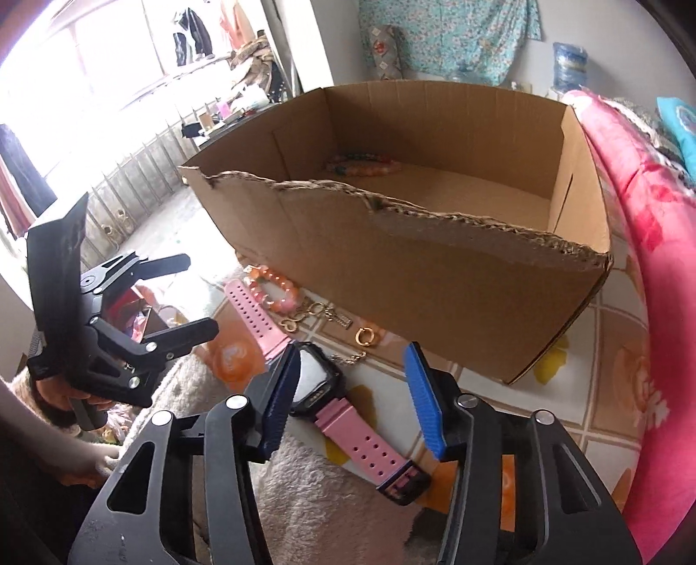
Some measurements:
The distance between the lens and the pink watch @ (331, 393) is 5.7in.
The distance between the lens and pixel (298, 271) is 7.3in.
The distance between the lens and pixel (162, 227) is 59.3in.
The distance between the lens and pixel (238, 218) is 6.7in.
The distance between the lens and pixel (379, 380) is 6.1in.
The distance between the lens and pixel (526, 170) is 8.8in.
